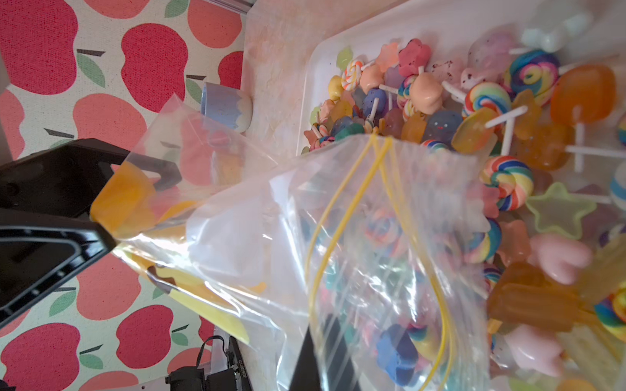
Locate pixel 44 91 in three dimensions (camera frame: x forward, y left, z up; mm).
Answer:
(534, 548, 199)

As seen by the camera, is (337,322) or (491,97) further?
(491,97)

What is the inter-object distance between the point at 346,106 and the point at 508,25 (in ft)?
0.41

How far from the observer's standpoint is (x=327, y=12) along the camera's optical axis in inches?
11.84

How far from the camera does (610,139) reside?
0.318ft

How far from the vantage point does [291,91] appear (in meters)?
0.38

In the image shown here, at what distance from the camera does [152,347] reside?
78.1 cm

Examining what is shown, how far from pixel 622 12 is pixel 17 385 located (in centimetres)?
110.1

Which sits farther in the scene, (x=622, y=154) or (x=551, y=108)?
(x=551, y=108)

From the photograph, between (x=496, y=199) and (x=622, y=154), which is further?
(x=496, y=199)

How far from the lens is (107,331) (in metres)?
0.71

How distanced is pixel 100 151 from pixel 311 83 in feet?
0.76

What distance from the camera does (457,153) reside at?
136 mm

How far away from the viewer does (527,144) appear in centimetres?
11.6

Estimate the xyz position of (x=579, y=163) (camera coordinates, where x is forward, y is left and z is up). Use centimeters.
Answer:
(10.5, -11.3, 1.2)

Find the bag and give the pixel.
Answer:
(309,221)

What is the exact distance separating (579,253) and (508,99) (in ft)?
0.23

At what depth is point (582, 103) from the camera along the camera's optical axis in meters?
0.10
